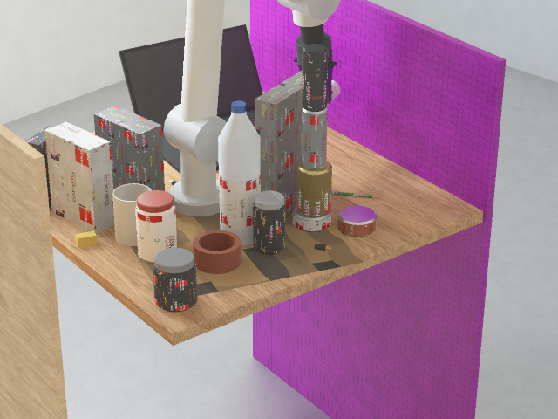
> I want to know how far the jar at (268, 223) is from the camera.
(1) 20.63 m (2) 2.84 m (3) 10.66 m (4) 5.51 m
2
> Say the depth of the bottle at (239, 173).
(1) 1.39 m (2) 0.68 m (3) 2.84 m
3
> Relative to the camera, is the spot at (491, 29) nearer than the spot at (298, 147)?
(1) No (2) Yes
1
